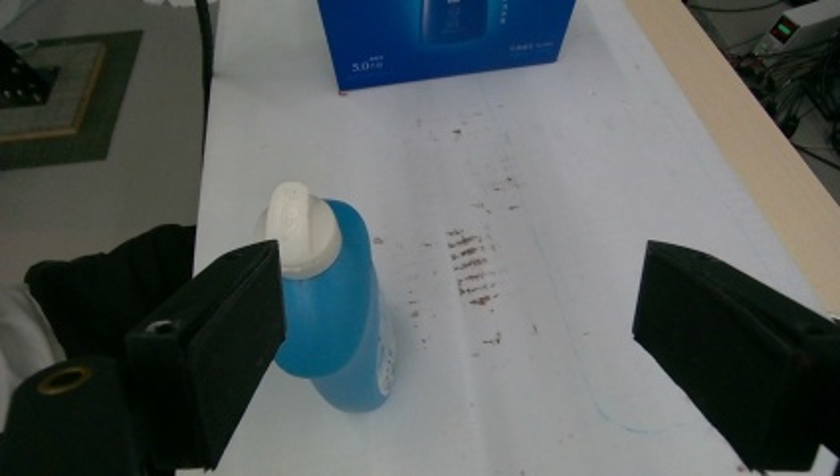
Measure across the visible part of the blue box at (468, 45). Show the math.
Physical size ≈ 24.2 cm
Edge pixels: (329, 45), (559, 45)
Size in the image = 559 - 329 = 230 px
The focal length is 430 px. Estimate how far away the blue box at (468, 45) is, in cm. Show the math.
Distance from the camera = focal length * physical size / size in the image = 430 * 24.2 / 230 = 45.2 cm
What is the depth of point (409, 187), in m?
0.408
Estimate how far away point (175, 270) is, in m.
0.468
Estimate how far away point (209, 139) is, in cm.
44.7
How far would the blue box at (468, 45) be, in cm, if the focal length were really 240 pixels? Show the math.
Distance from the camera = focal length * physical size / size in the image = 240 * 24.2 / 230 = 25.3 cm
